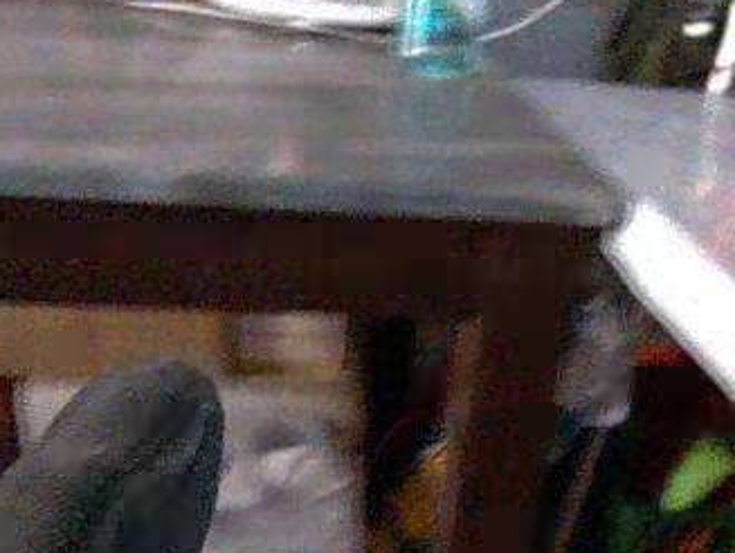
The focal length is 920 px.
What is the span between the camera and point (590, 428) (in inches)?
41.13

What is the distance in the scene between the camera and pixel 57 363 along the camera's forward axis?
104.5cm

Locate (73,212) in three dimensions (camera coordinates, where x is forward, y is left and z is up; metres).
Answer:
(0.508, 0.156, 0.033)

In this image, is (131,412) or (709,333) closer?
(131,412)

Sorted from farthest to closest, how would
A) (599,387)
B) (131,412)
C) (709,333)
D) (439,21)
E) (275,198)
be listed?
(599,387) > (439,21) > (275,198) > (709,333) > (131,412)

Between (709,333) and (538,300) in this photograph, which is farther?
(538,300)

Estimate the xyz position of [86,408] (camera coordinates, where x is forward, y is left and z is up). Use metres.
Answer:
(0.086, 0.026, -0.012)

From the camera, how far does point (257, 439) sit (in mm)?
1002

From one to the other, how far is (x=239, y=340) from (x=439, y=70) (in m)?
0.471

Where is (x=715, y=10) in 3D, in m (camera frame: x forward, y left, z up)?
(0.878, -0.337, 0.257)

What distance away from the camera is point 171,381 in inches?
3.67

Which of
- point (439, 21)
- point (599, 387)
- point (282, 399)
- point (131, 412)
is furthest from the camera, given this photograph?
point (282, 399)

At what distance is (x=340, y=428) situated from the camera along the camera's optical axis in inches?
41.92

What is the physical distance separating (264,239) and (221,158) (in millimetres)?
53

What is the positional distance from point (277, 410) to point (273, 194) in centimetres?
59.3

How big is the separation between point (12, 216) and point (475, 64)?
0.393 m

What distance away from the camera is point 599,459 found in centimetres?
106.5

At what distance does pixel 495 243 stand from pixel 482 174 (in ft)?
0.149

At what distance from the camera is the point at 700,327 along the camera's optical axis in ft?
1.415

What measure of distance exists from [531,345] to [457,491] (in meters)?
0.125

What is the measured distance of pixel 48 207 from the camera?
50.5cm

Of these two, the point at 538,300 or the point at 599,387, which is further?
the point at 599,387

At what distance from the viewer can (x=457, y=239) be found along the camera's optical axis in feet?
1.763
